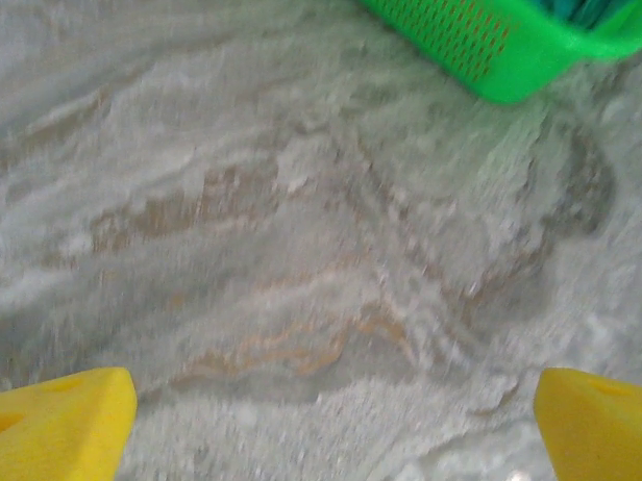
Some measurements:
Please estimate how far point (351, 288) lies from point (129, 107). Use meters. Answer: The actual distance between point (351, 288) and point (129, 107) is close to 0.189 m.
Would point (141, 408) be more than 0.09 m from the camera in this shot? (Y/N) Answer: Y
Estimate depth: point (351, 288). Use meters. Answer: The depth of point (351, 288) is 0.252 m.
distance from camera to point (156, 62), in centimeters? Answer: The camera sees point (156, 62) at a depth of 29.0 cm.
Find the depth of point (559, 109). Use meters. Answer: The distance from the camera to point (559, 109) is 0.348 m.
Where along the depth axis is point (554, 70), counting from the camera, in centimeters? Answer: In this image, the depth of point (554, 70) is roughly 27.8 cm.
